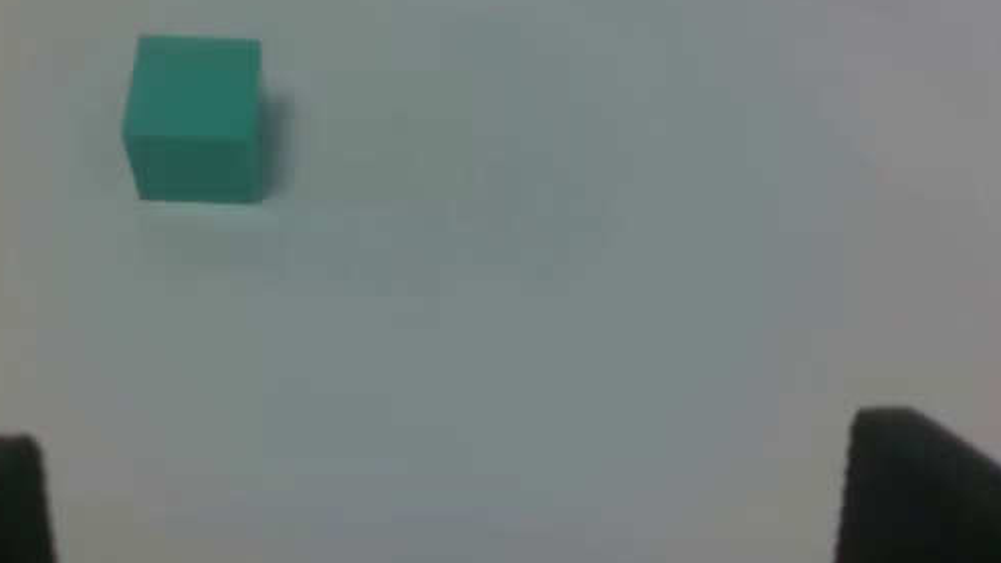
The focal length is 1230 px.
Would the loose teal block make it through a 0.8 inches-wide passage? Write 1 for yes and 0 for no.

0

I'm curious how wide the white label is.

I can't find the white label in this picture.

